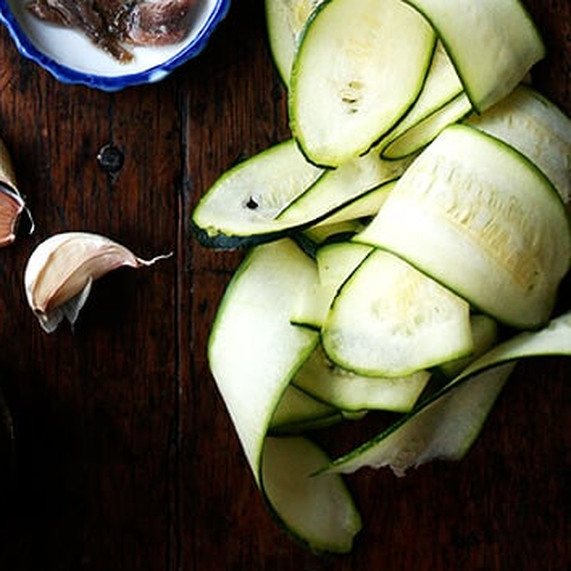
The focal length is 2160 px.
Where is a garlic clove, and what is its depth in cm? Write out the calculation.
Position in the image: (73, 273)
Edges: (28, 299), (168, 254)
Span in the image = sqrt((168 - 28)^2 + (299 - 254)^2) = 147 px
Physical span ≈ 4.4 cm
Distance = focal length * physical span / span in the image = 2160 * 4.4 / 147 = 64.7 cm
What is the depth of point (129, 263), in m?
0.652
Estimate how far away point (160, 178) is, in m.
0.665
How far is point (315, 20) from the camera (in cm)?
64.7
